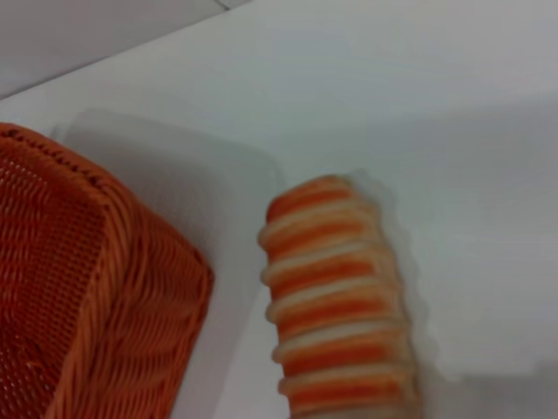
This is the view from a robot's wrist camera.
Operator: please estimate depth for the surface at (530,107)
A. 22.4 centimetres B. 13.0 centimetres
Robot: A. 22.4 centimetres
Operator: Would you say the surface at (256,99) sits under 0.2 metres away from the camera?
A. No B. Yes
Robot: A. No
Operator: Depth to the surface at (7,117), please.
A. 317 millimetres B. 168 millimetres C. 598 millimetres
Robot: C. 598 millimetres
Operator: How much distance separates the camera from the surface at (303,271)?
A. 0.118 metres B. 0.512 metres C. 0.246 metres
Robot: C. 0.246 metres
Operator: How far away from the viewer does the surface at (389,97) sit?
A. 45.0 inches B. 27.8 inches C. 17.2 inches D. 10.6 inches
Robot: D. 10.6 inches
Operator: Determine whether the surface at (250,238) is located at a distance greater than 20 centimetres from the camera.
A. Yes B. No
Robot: A. Yes
